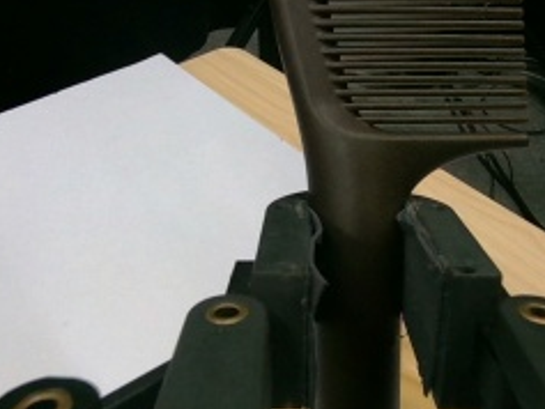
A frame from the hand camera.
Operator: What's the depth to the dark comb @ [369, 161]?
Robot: Around 3.1 inches.
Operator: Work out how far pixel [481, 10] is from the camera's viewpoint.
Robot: The depth is 3.2 inches.
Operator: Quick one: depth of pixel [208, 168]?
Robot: The camera is 16.9 inches from pixel [208, 168].
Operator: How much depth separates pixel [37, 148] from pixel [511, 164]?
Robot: 36.3 inches farther.
